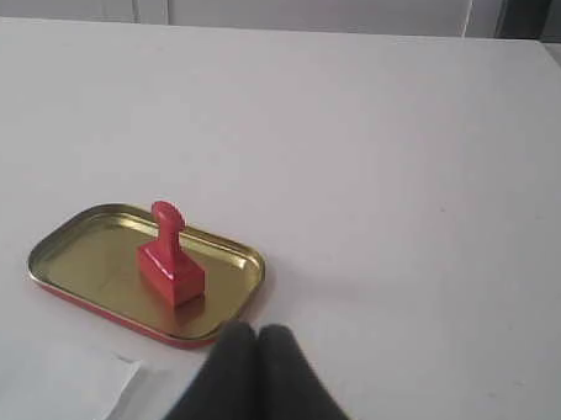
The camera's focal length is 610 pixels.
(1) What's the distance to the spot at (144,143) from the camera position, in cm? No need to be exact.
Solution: 49
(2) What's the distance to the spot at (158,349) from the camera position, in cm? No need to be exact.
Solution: 32
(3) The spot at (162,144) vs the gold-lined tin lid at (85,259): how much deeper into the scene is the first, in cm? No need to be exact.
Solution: 12
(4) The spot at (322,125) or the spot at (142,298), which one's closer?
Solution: spot at (142,298)
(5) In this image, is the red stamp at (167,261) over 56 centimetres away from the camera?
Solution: no
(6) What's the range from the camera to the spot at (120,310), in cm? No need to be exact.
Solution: 34
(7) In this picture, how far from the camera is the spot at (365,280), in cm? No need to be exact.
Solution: 37
